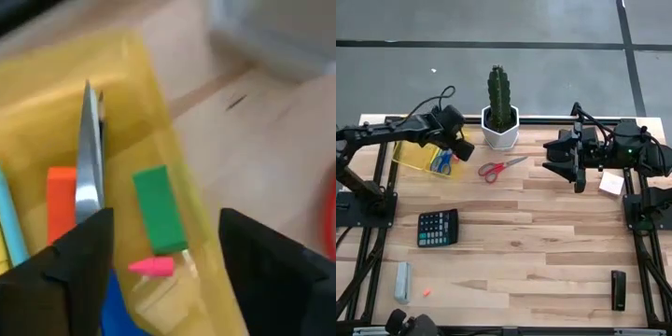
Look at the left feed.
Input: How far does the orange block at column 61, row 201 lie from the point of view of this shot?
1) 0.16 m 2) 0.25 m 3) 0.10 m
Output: 1) 0.16 m
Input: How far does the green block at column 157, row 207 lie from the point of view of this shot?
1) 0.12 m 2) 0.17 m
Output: 2) 0.17 m
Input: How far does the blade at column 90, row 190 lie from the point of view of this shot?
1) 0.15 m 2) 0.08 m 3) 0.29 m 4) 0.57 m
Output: 1) 0.15 m
